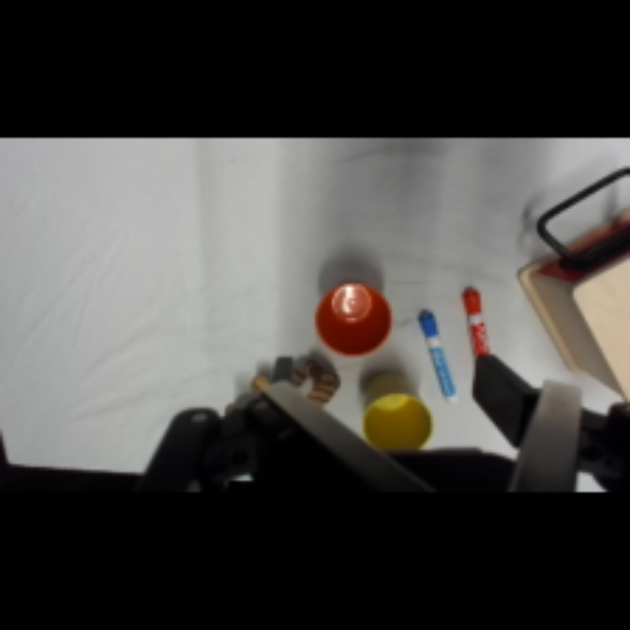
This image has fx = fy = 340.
pixel (493, 271) distance to camera (centimeters): 41
the red marker at (476, 319) observed depth (centimeters): 41
depth separation the black handle at (575, 203) to the yellow cup at (397, 420) (centimeters): 8
pixel (57, 462) vs the red cup at (352, 319) nearer: red cup at (352, 319)
